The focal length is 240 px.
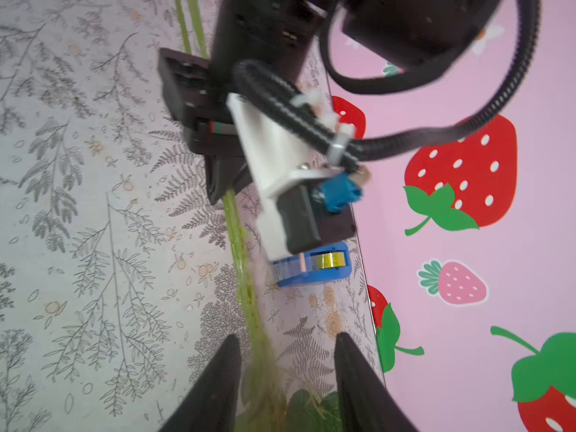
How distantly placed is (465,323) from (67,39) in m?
0.617

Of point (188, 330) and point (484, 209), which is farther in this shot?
point (484, 209)

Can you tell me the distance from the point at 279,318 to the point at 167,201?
0.632 feet

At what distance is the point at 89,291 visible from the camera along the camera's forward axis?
0.199 m

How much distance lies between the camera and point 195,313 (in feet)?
0.819

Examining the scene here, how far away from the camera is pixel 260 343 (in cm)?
29.0

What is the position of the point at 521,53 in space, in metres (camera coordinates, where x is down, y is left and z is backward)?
(-0.078, -0.120, -0.123)

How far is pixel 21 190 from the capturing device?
0.186 metres

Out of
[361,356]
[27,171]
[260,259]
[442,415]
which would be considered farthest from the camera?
[442,415]

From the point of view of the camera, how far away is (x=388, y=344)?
47.3cm

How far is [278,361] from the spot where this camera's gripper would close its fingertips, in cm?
23.7

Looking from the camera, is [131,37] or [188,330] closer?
[188,330]

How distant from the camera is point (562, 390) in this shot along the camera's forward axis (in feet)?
1.030

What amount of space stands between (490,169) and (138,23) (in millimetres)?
536

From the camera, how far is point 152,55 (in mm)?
290

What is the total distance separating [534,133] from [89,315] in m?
0.577

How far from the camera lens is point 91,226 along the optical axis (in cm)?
21.0

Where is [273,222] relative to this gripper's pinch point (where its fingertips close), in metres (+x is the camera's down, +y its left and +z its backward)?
(-0.046, 0.009, -0.046)

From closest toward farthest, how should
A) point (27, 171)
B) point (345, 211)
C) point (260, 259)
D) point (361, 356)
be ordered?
point (361, 356), point (345, 211), point (27, 171), point (260, 259)

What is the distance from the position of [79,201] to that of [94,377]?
133 millimetres

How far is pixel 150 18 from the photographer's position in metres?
0.302

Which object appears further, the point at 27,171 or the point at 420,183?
the point at 420,183

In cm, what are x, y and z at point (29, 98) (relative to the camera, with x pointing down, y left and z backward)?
(-9.3, 21.8, -20.3)

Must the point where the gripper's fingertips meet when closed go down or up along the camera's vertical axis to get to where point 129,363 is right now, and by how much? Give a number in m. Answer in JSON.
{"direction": "down", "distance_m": 0.066}

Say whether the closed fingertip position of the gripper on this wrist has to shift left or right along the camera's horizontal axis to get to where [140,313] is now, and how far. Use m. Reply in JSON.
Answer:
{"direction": "left", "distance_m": 0.133}

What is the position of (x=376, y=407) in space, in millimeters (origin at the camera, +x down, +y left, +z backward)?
(45, -22, -61)

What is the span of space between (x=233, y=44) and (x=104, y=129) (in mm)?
179
